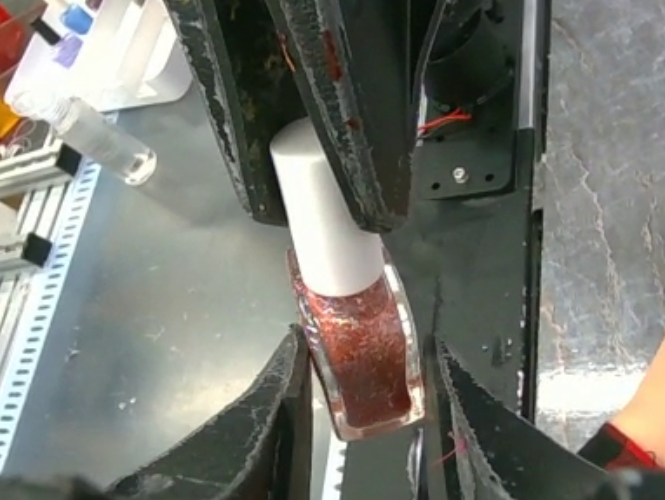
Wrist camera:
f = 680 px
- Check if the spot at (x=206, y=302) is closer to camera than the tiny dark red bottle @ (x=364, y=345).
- no
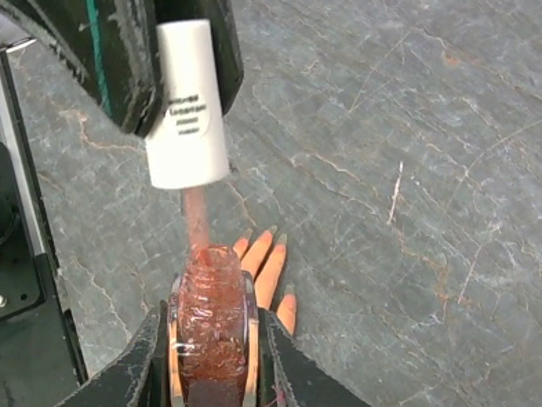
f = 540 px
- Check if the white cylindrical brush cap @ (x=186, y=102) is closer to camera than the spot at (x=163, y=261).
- yes
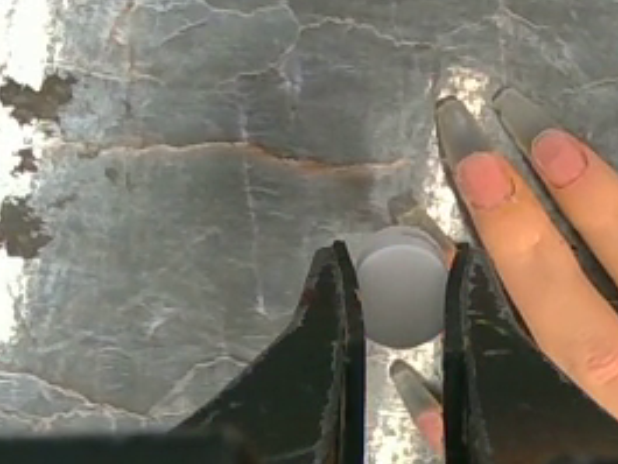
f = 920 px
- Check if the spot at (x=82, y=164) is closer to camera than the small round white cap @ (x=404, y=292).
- no
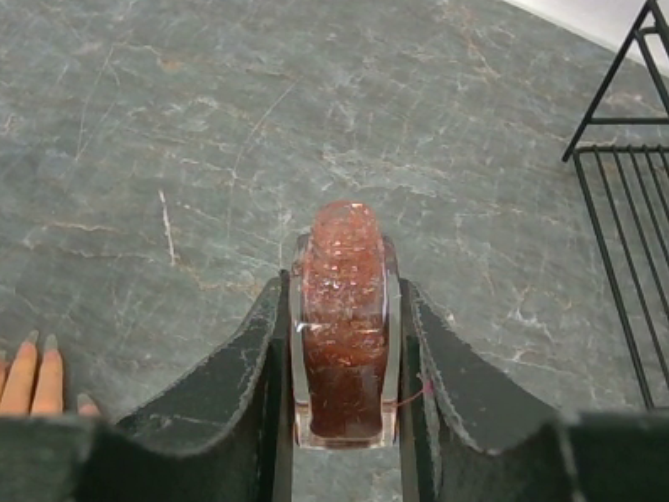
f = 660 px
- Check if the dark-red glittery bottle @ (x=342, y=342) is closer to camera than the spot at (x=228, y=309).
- yes
